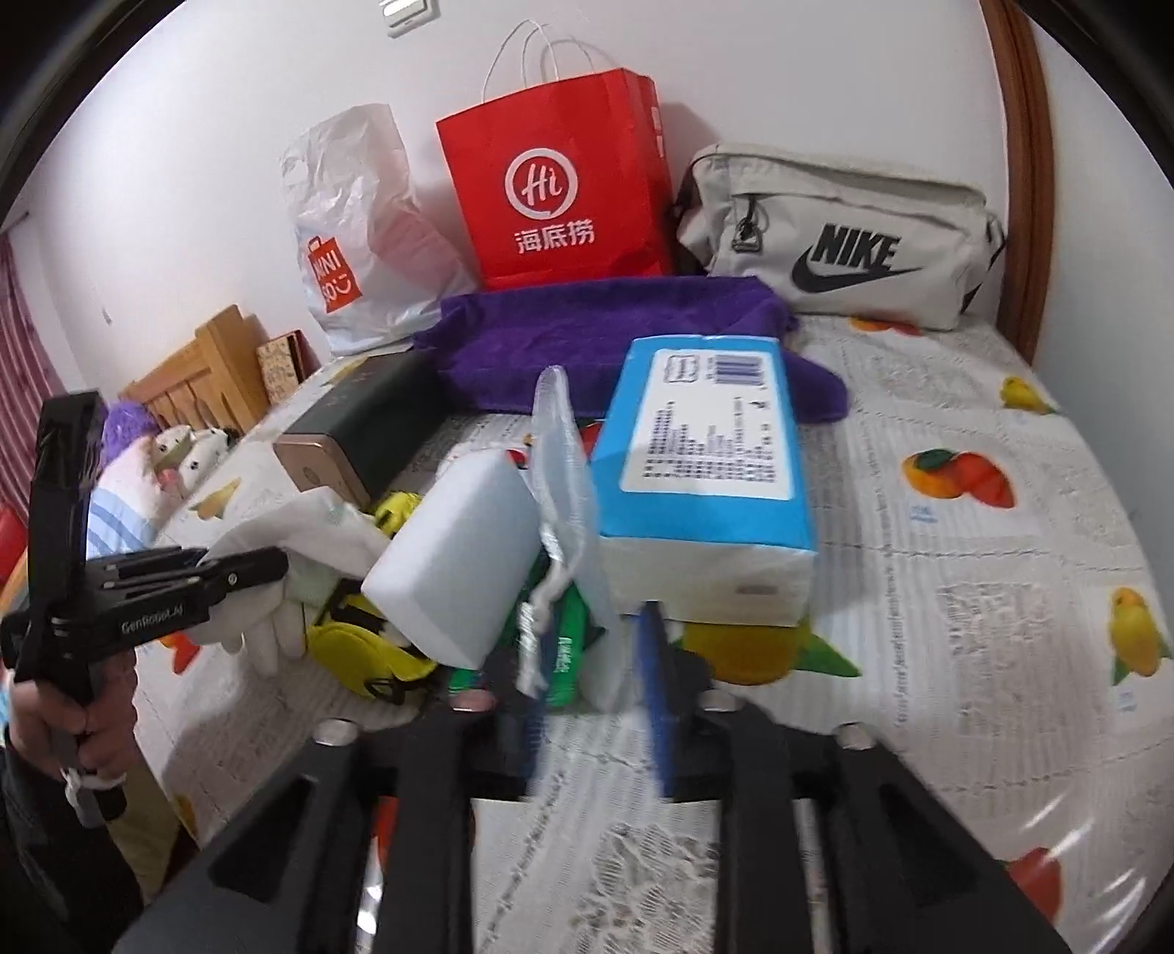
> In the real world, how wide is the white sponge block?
49 mm
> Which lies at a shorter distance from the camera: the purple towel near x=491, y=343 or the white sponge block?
The white sponge block
